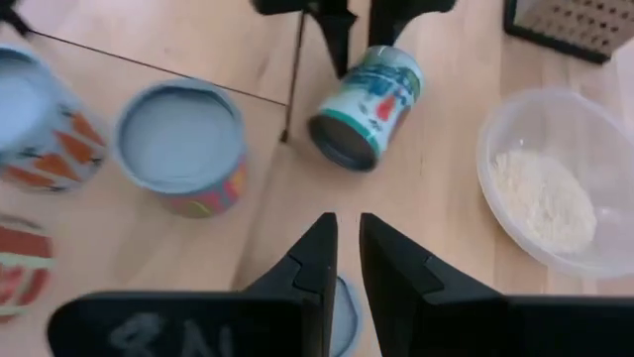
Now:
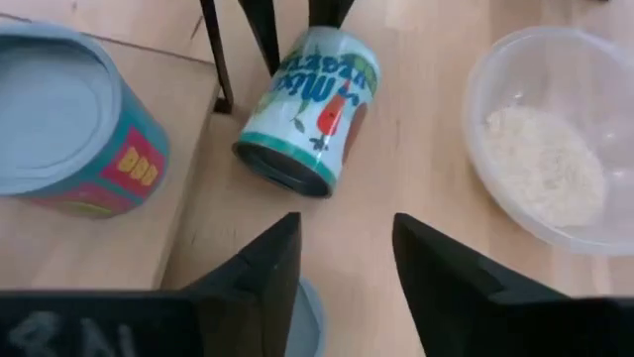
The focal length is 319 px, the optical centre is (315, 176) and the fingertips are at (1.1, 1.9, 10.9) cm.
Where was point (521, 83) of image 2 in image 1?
[526, 133]
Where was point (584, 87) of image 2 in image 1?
[579, 140]
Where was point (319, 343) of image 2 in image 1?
[356, 328]
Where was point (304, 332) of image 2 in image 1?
[344, 319]
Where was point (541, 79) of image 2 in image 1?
[542, 131]
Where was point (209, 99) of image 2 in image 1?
[279, 130]
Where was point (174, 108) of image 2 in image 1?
[255, 136]
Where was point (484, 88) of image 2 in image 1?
[494, 135]
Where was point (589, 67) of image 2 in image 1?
[583, 124]
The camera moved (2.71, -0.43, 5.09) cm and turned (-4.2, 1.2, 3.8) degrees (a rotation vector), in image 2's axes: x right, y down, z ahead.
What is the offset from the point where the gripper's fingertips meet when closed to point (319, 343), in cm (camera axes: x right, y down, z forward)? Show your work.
Same point in image 1: (356, 328)
Lens distortion: small
Corrected for the turn = (356, 328) rotated by (4.2, -1.2, -3.8) degrees = (357, 297)
Shift in y = 297 - 343 = -46 px
Pixels from centre = 297 - 176 = 121 px
Depth = (focal length * move down - pixels from centre * move ahead) / shift = (319 * (-0.43) - 121 * 5.09) / (-46) = (-137.17 - 615.89) / (-46) = -753.06 / (-46) = 16.4 cm
Right of the camera = (x - centre x) * depth / focal length = (319 - 315) * 16.4 / 319 = 0.2 cm
Down from the camera = (y - centre y) * depth / focal length = (343 - 176) * 16.4 / 319 = 8.6 cm
From the fingertips = (right, down, depth) - fingertips = (0.2, 8.6, 16.4) - (1.1, 1.9, 10.9) = (-0.9, 6.7, 5.5) cm
Between the fingers? no
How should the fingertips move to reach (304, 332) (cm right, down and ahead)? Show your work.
Same point in image 1: (344, 319)
Lens distortion: small
Corrected for the turn = (344, 319) rotated by (4.2, -1.2, -3.8) degrees = (345, 290)
Shift in y = 290 - 332 = -42 px
Pixels from centre = 290 - 176 = 114 px
Depth = (focal length * move down - pixels from centre * move ahead) / shift = (319 * (-0.43) - 114 * 5.09) / (-42) = (-137.17 - 580.26) / (-42) = -717.43 / (-42) = 17.1 cm
Right of the camera = (x - centre x) * depth / focal length = (304 - 315) * 17.1 / 319 = -0.6 cm
Down from the camera = (y - centre y) * depth / focal length = (332 - 176) * 17.1 / 319 = 8.4 cm
From the fingertips = (right, down, depth) - fingertips = (-0.6, 8.4, 17.1) - (1.1, 1.9, 10.9) = (-1.7, 6.5, 6.2) cm
Between the fingers? no
